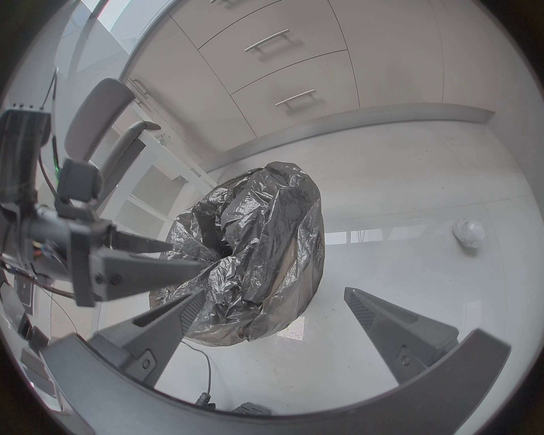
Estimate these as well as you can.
> Which one is deeper in the image, point (299, 125) or point (392, 268)?
(a) point (392, 268)
(b) point (299, 125)
(b)
> Depth of point (287, 283) from the viewer?
(a) 10.7 cm
(b) 6.4 cm
(a)
> I'd like the distance from the camera to point (246, 152).
(a) 27.6 cm
(b) 77.8 cm
(c) 16.4 cm
(d) 46.3 cm
(b)
> Which one is more in the foreground, point (255, 279) or point (157, 205)?
(a) point (255, 279)
(b) point (157, 205)
(a)
> I'd like to know the distance between point (299, 125) and point (255, 279).
(a) 32.8 cm
(b) 15.8 cm
(c) 7.6 cm
(d) 68.1 cm
(d)
> How far off is point (278, 226) from whoever took this picture?
(a) 49.4 cm
(b) 11.9 cm
(c) 24.3 cm
(d) 100.3 cm
(b)
> How far is it from point (157, 205) over to point (246, 152)?
(a) 131.7 cm
(b) 73.5 cm
(b)
